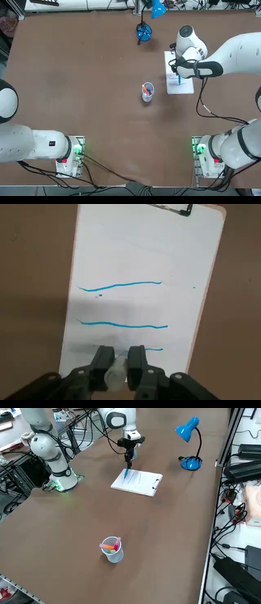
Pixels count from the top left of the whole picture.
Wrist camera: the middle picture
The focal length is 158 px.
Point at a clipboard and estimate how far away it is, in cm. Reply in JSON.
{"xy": [123, 253], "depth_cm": 22.9}
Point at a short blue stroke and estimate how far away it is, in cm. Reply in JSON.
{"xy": [154, 349], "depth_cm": 27.0}
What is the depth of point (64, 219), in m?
0.21
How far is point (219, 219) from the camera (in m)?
0.25
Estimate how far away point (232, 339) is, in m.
0.30
